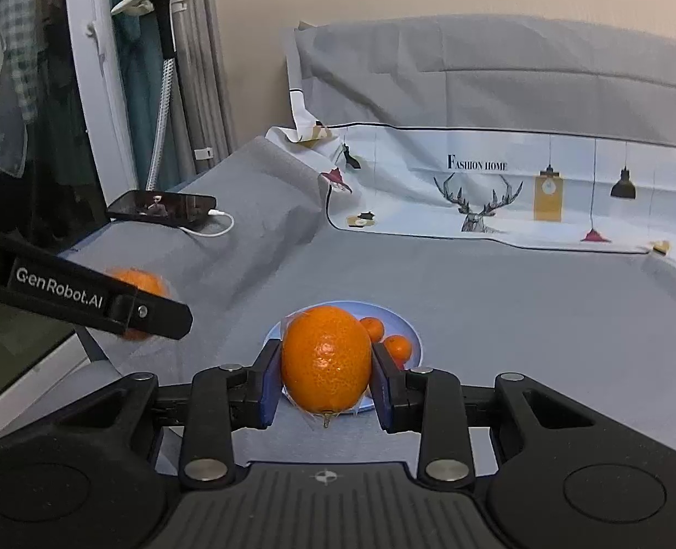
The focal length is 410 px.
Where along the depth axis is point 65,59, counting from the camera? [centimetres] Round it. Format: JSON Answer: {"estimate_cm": 103}
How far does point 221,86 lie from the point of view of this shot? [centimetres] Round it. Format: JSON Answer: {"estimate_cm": 114}
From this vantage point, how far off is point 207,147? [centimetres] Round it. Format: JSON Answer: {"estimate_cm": 100}
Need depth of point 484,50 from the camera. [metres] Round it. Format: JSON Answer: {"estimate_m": 0.70}
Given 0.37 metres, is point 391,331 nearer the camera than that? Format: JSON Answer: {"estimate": false}
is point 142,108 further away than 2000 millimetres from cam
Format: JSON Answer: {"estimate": false}
